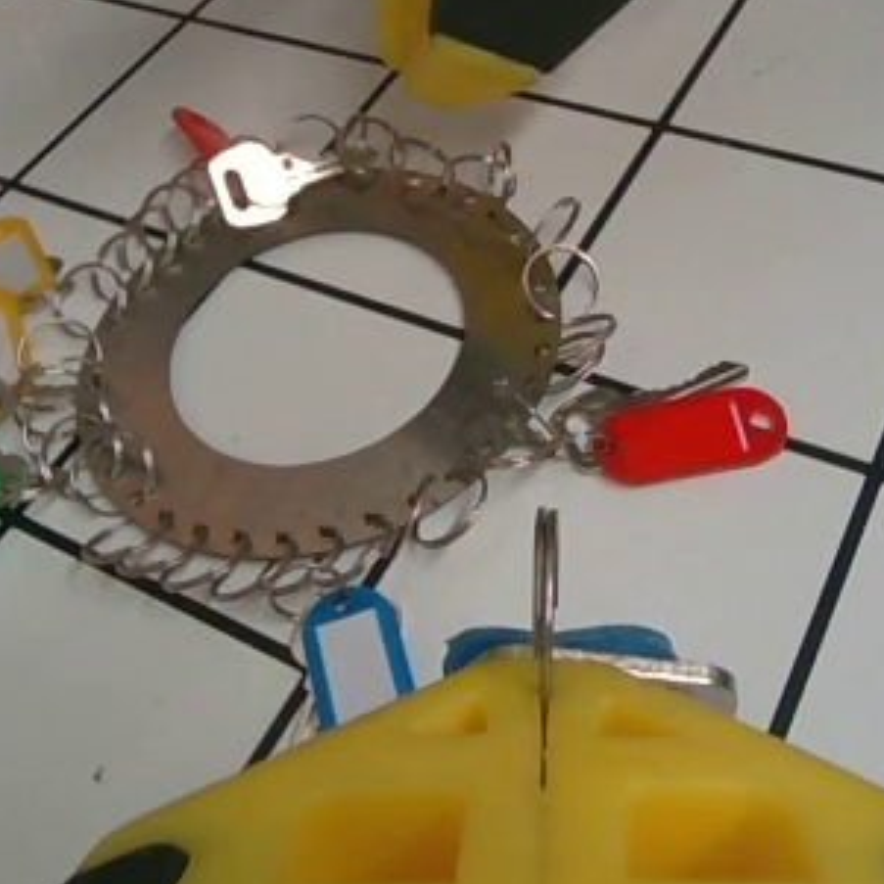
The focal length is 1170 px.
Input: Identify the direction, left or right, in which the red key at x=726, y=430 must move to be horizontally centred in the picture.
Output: left
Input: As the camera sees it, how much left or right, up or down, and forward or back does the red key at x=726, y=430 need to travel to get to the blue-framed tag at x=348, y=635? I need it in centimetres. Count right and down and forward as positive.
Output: -9.1, +4.5, -2.0
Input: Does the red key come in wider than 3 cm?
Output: No.
